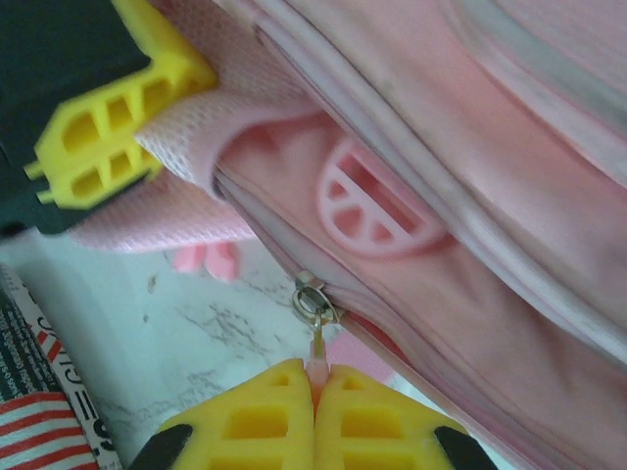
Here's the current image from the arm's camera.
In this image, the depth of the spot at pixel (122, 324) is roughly 17 centimeters.
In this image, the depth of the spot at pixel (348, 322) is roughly 10 centimeters.
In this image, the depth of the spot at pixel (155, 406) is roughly 16 centimeters.
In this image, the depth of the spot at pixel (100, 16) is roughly 9 centimeters.
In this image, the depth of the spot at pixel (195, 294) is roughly 16 centimeters.
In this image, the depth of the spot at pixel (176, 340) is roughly 16 centimeters.
